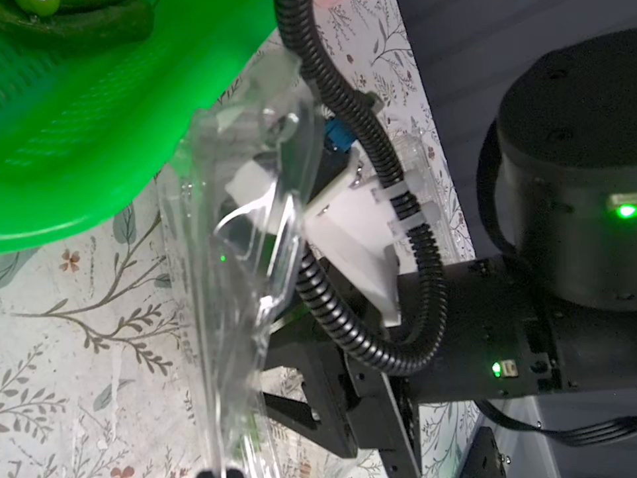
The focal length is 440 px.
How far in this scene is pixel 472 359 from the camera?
0.20 metres

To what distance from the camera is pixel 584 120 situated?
150 millimetres

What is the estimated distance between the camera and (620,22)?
58.1cm

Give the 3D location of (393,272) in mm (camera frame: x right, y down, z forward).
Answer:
(31, 14, 213)

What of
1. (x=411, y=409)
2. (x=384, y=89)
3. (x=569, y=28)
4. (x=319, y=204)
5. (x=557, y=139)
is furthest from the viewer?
(x=569, y=28)

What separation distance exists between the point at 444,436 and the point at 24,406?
424 millimetres

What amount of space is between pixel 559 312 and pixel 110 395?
193 mm

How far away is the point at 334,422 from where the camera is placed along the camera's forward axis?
0.715 ft

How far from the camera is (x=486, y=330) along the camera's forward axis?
0.661ft

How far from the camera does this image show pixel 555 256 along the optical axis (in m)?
0.16

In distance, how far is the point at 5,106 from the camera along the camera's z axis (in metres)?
0.17

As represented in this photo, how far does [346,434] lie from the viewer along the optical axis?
0.22 m

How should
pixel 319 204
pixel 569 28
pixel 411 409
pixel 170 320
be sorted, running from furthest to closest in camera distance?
pixel 569 28 → pixel 170 320 → pixel 411 409 → pixel 319 204

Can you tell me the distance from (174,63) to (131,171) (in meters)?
0.07

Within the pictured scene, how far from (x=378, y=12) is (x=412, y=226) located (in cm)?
42.7

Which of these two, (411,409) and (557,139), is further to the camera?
(411,409)

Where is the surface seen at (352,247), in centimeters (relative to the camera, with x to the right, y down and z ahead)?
(1.1, 0.3, 18.9)

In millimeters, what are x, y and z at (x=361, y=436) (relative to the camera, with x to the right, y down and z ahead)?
(16, 80, 201)

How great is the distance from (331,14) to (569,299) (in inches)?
14.56

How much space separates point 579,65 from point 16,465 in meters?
0.25

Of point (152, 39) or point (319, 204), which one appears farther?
point (152, 39)

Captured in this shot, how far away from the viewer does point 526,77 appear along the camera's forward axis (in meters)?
0.17

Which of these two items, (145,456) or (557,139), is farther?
(145,456)
